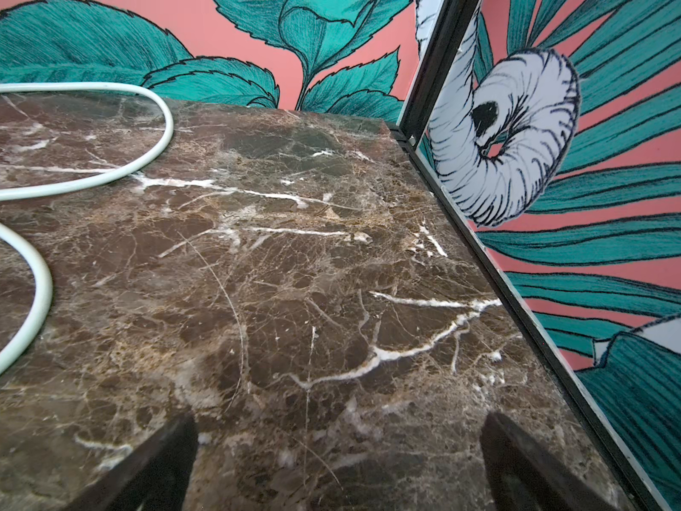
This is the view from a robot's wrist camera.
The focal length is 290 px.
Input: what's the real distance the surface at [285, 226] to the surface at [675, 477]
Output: 34.5 cm
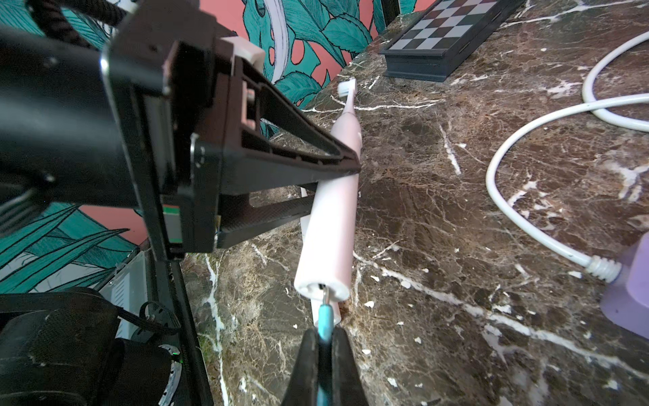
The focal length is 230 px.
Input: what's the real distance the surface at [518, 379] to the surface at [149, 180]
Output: 22.0 cm
